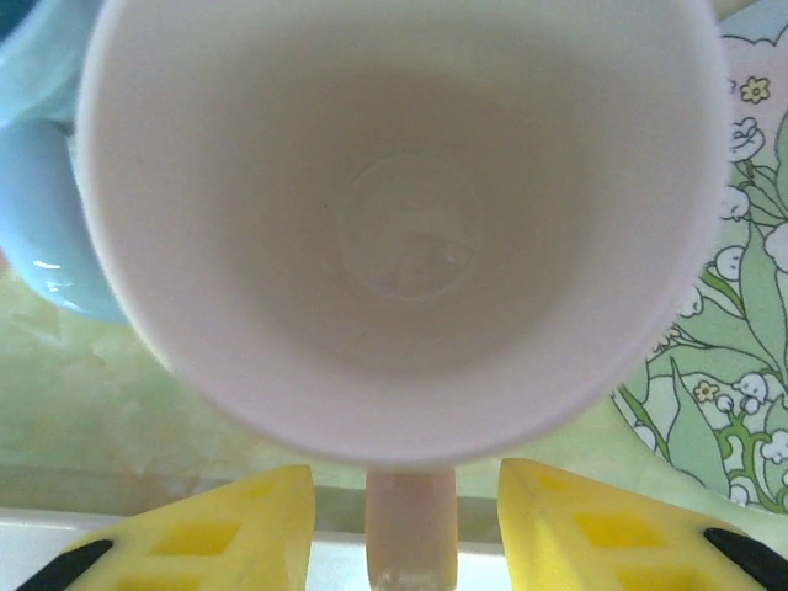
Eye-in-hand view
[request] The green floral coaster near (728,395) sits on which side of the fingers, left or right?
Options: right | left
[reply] right
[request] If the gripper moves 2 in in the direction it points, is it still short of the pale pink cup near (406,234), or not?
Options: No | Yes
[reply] Yes
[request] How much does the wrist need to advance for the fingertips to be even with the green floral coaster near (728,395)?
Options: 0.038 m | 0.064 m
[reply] 0.064 m
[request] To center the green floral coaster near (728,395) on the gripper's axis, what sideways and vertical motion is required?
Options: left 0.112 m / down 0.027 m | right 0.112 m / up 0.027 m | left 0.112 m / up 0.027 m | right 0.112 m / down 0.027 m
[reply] right 0.112 m / down 0.027 m
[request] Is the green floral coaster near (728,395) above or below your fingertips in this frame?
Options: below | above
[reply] above
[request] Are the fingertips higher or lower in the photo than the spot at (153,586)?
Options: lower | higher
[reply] higher
